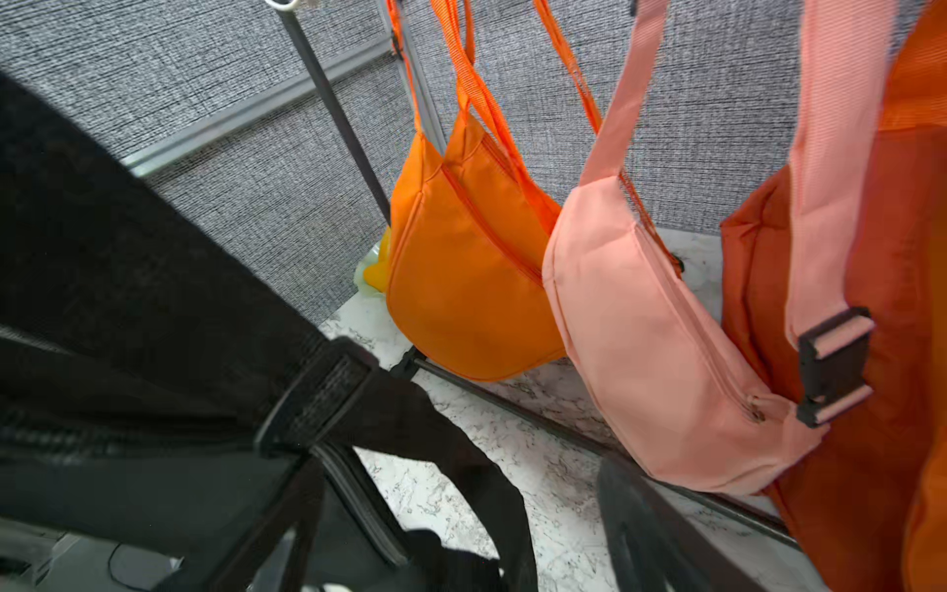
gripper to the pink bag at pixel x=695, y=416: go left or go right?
right
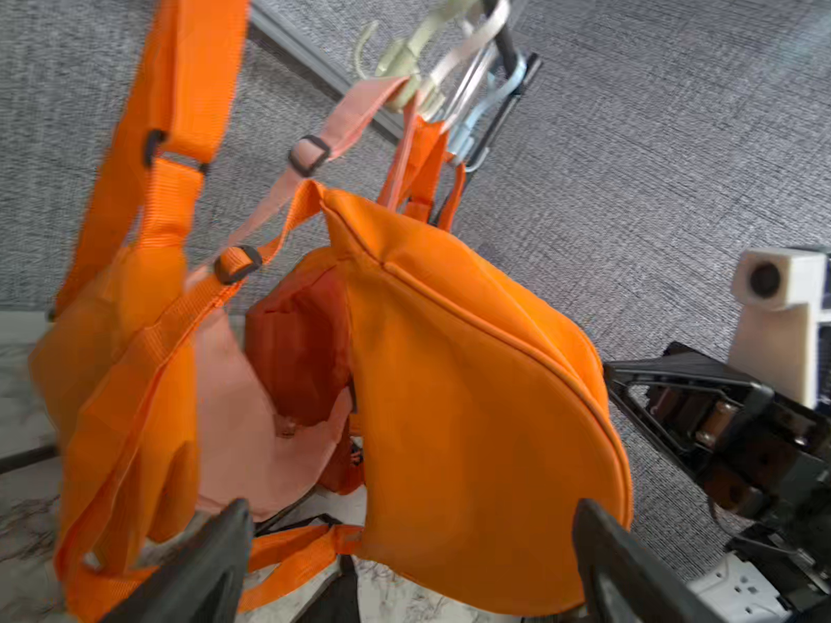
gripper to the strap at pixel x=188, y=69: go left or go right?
left
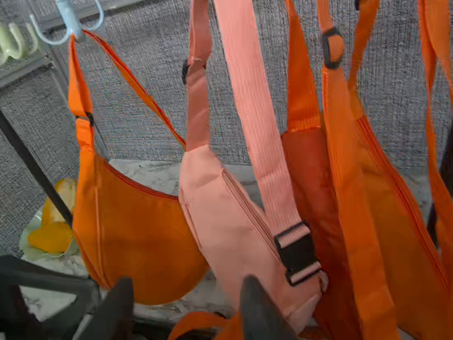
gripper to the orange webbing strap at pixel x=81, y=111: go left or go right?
left
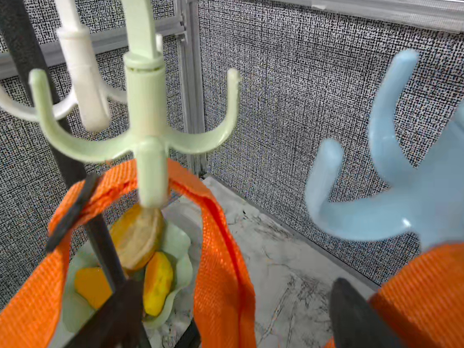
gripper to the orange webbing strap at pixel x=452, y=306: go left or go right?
right
